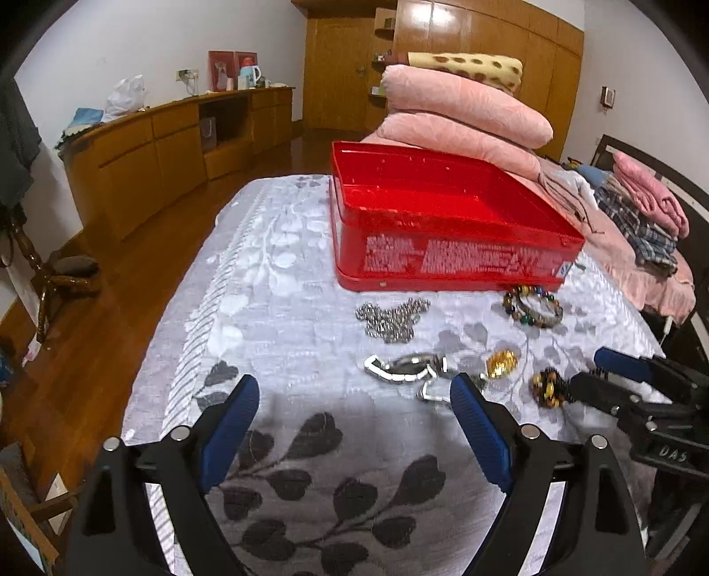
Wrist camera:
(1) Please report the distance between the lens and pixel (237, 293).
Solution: ~0.195 m
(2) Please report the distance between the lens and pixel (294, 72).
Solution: ~2.584 m
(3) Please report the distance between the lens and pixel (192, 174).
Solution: ~1.344 m
